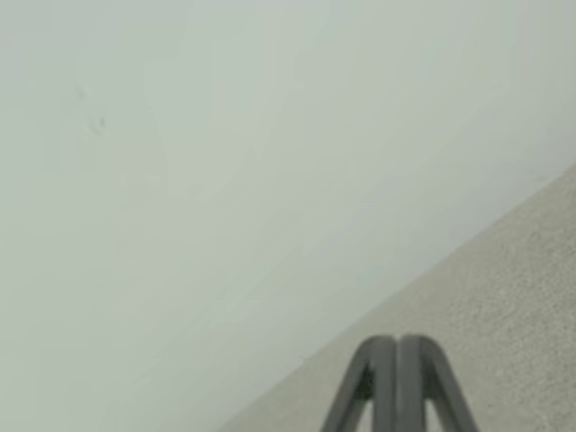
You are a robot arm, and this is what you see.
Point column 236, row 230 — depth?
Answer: Maybe 29.2 inches.
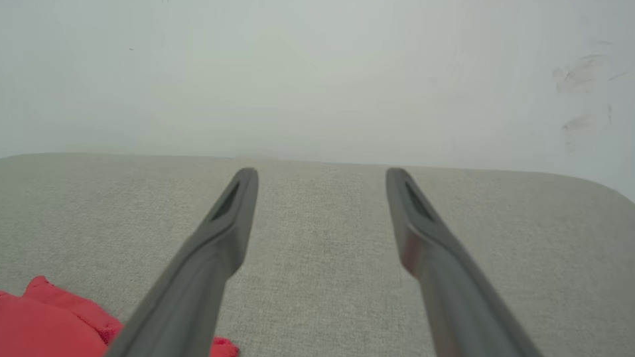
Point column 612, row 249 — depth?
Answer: Maybe 13.0 inches.
